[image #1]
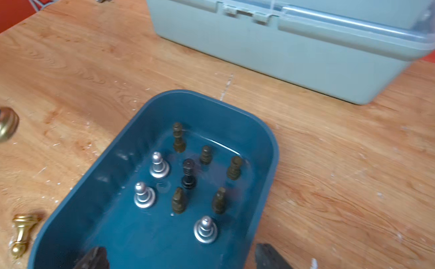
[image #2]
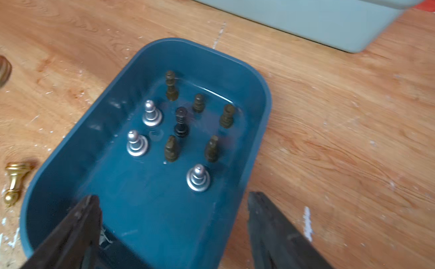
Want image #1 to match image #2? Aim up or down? down
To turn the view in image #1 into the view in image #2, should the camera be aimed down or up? down
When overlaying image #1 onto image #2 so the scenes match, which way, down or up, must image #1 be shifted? up
